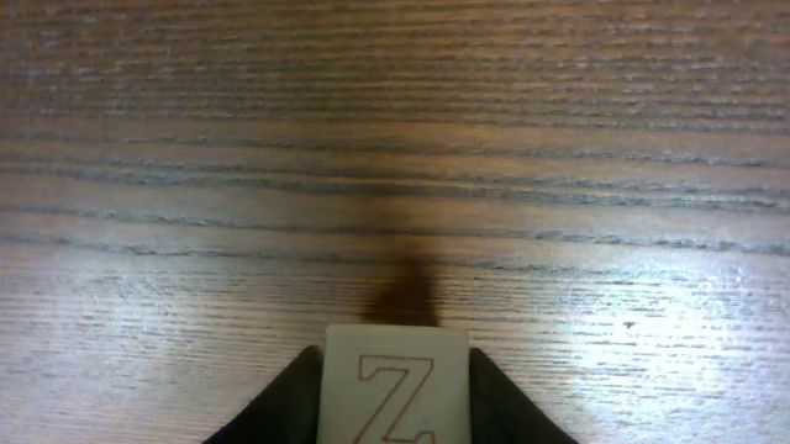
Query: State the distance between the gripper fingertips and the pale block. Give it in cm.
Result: 1 cm.
